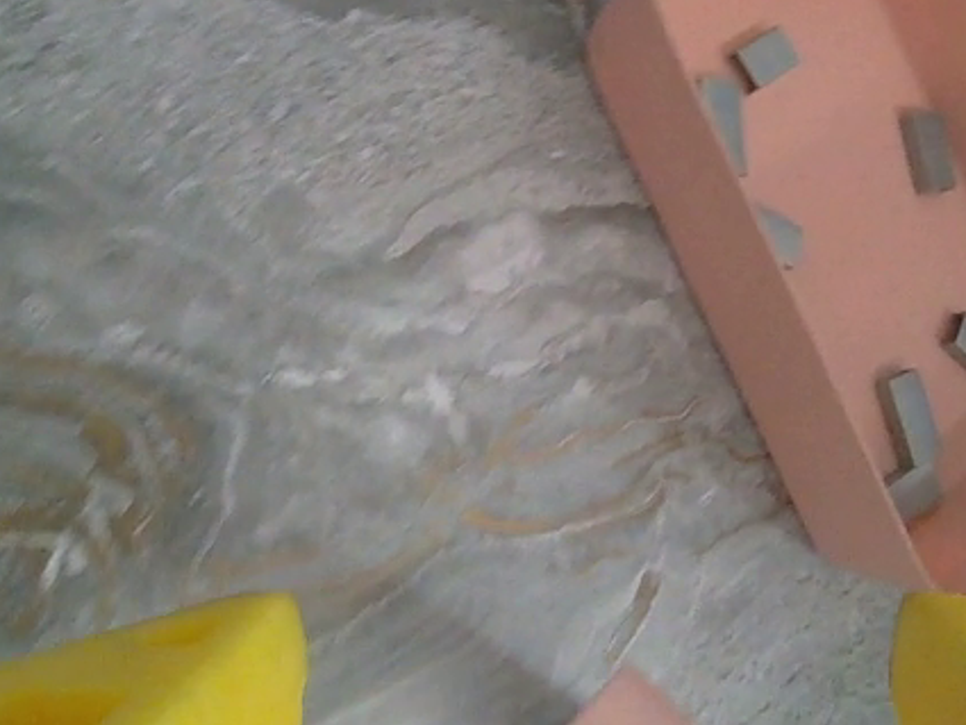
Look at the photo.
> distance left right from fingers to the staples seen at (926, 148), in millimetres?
102 mm right.
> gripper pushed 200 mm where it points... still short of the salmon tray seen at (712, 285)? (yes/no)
No.
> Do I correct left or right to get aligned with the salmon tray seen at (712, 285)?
Right.
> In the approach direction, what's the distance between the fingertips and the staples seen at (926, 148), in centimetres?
20.4 cm.
